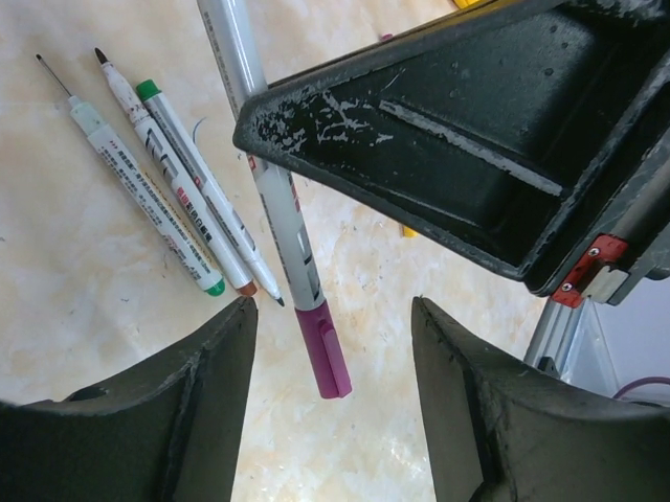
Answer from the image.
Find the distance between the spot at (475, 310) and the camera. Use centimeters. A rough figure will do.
It's 43 cm away.
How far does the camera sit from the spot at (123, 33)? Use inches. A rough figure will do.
Estimated at 8 in.
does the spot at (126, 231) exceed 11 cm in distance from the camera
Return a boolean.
True
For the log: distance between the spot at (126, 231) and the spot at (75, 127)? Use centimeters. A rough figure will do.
Approximately 5 cm.
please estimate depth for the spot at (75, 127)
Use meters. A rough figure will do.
The camera is 0.19 m from the spot at (75, 127).
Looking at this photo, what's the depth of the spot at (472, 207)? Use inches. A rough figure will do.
Looks like 5 in.
